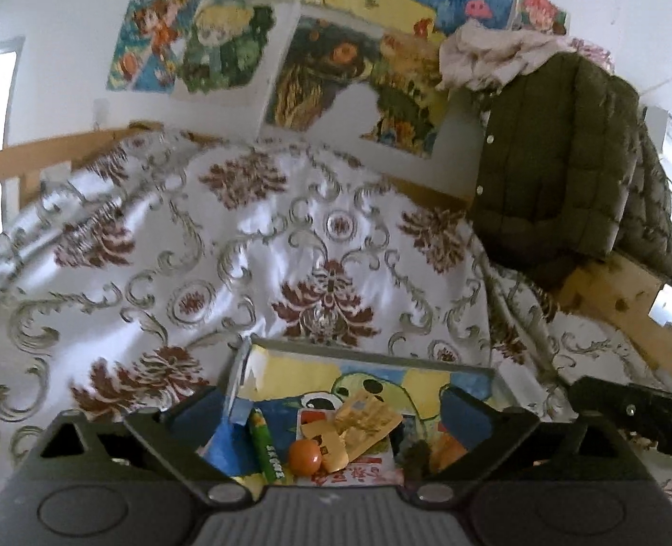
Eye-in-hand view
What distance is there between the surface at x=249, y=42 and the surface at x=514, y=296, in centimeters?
99.0
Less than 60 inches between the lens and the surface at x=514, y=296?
Yes.
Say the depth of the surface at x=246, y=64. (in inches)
35.8
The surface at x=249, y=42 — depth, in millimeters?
882
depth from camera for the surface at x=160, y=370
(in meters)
0.334
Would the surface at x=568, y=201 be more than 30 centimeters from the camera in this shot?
Yes.
